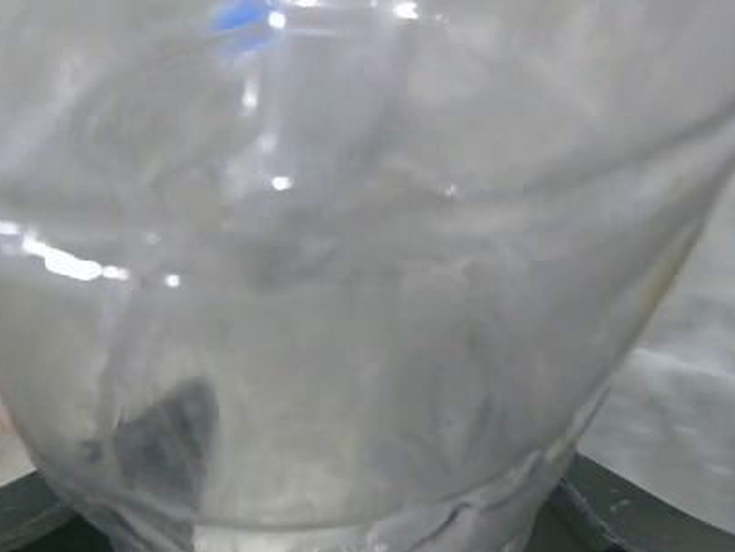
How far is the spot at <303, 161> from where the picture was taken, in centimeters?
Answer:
27.6 cm
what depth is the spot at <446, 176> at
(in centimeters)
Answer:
26.8 cm
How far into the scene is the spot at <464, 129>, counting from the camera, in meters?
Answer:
0.272 m
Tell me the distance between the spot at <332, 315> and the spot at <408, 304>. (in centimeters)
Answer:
2.8 cm
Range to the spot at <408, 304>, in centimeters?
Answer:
25.8 cm
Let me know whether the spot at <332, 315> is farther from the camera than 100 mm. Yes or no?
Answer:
yes
